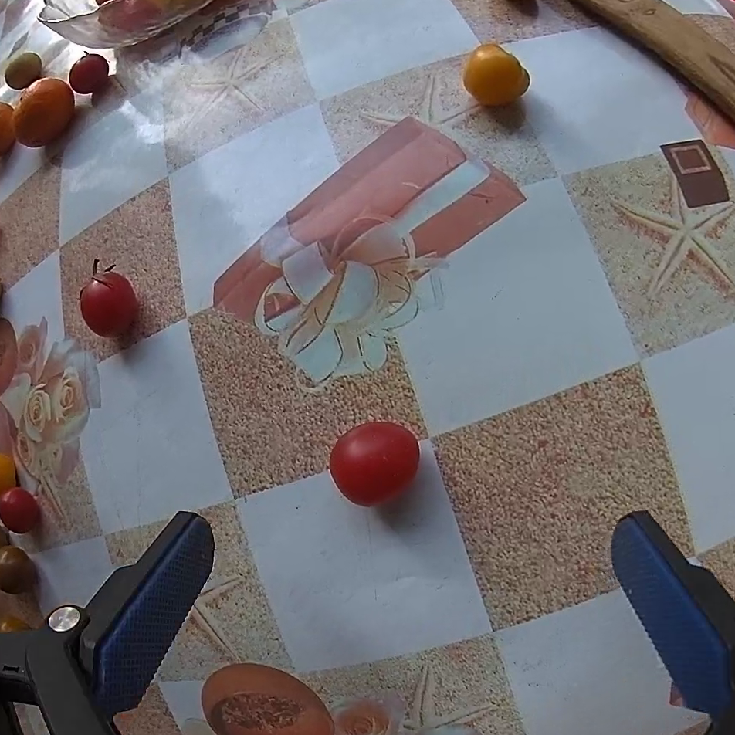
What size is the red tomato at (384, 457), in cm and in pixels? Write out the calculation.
Real span ≈ 2.4 cm
Edge pixels: (334, 482), (417, 441)
Span in the image = √((417 − 334)² + (482 − 441)²) = 93 px
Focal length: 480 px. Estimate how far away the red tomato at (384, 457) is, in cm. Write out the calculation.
Distance = focal length × real span / span in the image = 480 × 2.4 / 93 = 12.4 cm
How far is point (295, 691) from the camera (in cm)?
13.3
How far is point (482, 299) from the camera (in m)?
0.138
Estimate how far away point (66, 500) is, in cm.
15.4
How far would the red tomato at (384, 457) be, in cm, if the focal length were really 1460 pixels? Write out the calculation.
Distance = focal length × real span / span in the image = 1460 × 2.4 / 93 = 37.7 cm
